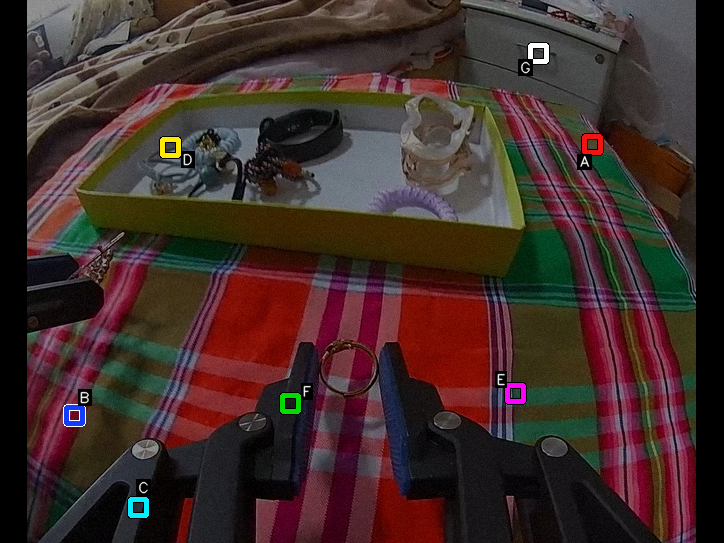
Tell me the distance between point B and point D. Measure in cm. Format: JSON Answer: {"value_cm": 24}
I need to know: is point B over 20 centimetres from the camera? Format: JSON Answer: {"value": false}
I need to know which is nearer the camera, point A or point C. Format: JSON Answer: {"value": "point C"}
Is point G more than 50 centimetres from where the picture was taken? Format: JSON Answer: {"value": true}
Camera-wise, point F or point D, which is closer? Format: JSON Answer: {"value": "point F"}
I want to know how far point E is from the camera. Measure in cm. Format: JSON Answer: {"value_cm": 13}
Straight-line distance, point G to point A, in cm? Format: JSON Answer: {"value_cm": 56}
